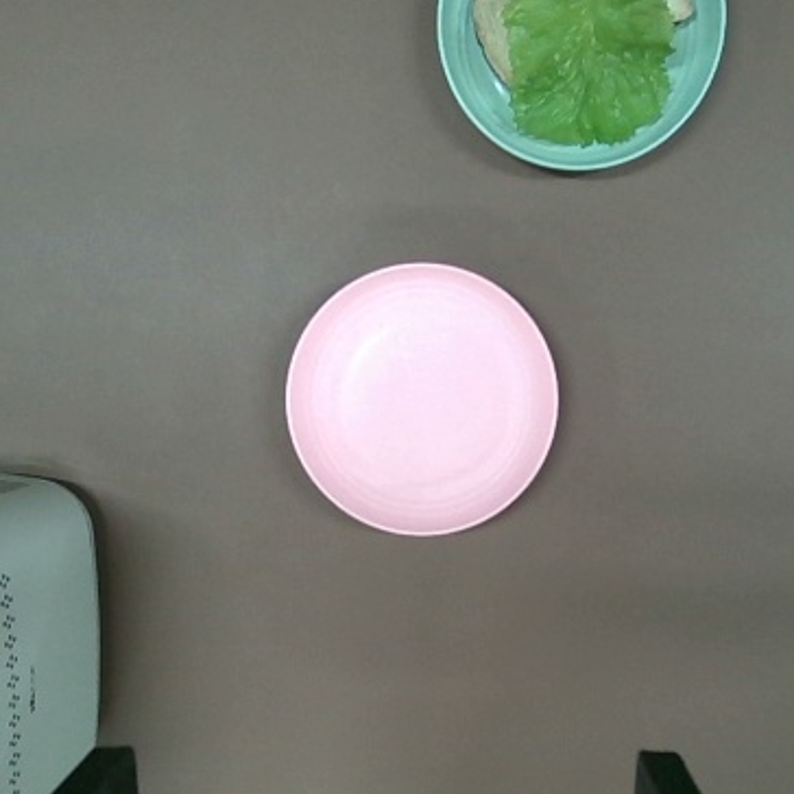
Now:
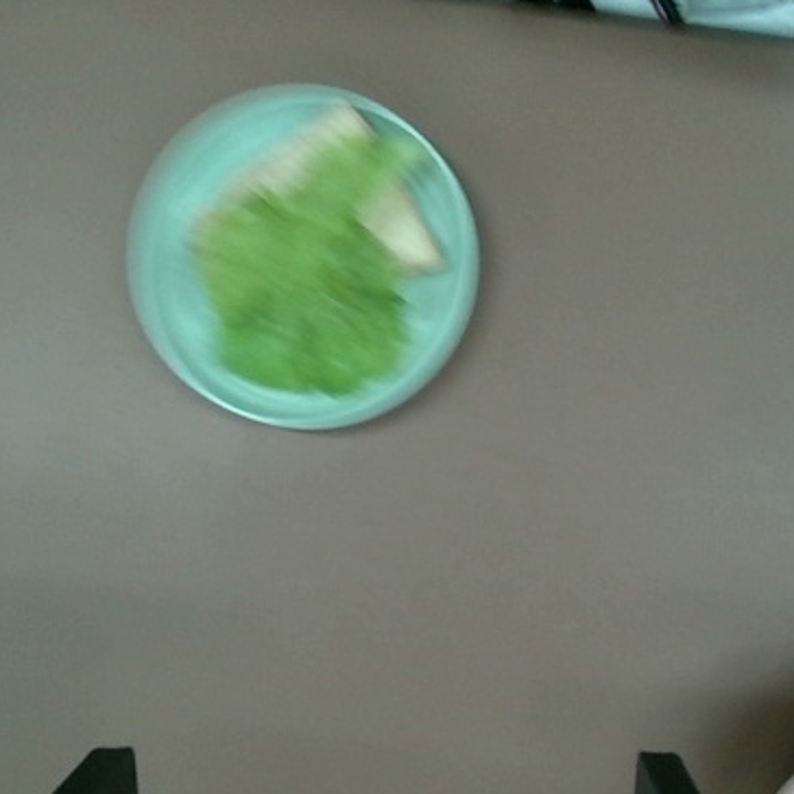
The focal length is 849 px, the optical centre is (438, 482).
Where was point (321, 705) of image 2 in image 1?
[619, 400]
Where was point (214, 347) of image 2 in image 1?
[506, 114]
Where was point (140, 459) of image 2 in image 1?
[448, 217]
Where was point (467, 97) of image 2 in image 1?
out of view
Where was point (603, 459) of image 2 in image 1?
out of view
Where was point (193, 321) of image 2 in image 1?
[484, 90]
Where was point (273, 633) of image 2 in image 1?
[575, 347]
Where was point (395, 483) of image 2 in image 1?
[663, 210]
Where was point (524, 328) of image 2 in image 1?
[761, 64]
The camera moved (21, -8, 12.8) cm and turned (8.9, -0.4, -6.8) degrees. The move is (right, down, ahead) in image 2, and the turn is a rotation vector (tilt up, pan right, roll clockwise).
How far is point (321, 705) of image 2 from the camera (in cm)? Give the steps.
Same point in image 1: (619, 400)
Lens distortion: small
Corrected for the turn = (619, 400) rotated by (-8.9, 0.4, 6.8) degrees = (626, 554)
Shift in x = 626 − 321 = 305 px
Pixels from centre = 626 − 438 = 188 px
Depth = (focal length × move right − pixels from centre × move ahead) ÷ shift = (849 × 21 − 188 × 12.8) ÷ 305 = (17829 − 2406.4) ÷ 305 = 15422.6 ÷ 305 = 50.6 cm
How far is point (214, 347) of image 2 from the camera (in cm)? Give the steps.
Same point in image 1: (506, 114)
Lens distortion: small
Corrected for the turn = (506, 114) rotated by (-8.9, 0.4, 6.8) degrees = (542, 272)
Shift in x = 542 − 214 = 328 px
Pixels from centre = 542 − 438 = 104 px
Depth = (focal length × move right − pixels from centre × move ahead) ÷ shift = (849 × 21 − 104 × 12.8) ÷ 328 = (17829 − 1331.2) ÷ 328 = 16497.8 ÷ 328 = 50.3 cm
